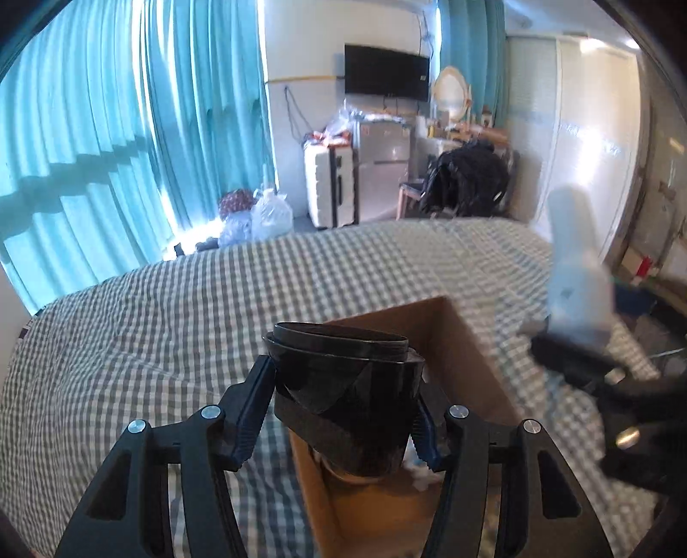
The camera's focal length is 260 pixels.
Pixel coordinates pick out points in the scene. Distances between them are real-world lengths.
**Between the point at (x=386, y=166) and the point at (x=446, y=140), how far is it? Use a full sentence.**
distance from the point at (x=446, y=140) to the point at (x=386, y=166) is roughly 60.2 cm

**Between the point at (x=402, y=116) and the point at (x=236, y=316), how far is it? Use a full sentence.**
distance from the point at (x=236, y=316) to the point at (x=402, y=116) is roughly 219.8 cm

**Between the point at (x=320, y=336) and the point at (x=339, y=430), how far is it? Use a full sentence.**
distance from the point at (x=339, y=430) to the point at (x=320, y=336) is roughly 3.3 cm

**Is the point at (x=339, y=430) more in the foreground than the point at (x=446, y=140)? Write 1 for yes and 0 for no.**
1

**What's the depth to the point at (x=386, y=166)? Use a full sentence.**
Seen from the camera, the point at (x=386, y=166) lies at a depth of 171.7 cm.

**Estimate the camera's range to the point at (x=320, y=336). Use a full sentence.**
The point at (x=320, y=336) lies at roughly 8.8 cm from the camera.

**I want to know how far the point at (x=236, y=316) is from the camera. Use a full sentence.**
The point at (x=236, y=316) appears at a camera distance of 40.2 cm.

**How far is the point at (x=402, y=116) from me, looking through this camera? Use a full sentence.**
The scene depth at the point at (x=402, y=116) is 179.8 cm.

